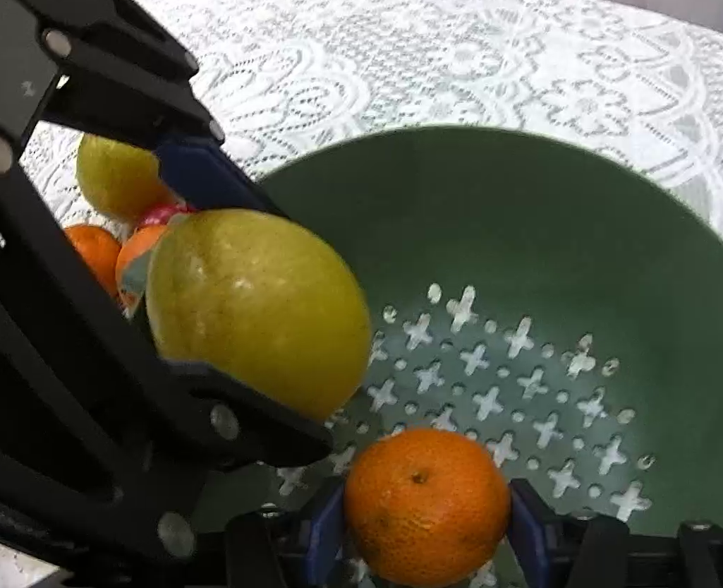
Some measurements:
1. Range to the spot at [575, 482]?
around 17.9 cm
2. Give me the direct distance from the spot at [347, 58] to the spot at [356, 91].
around 5.0 cm
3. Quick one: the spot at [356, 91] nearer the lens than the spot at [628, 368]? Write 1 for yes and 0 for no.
0
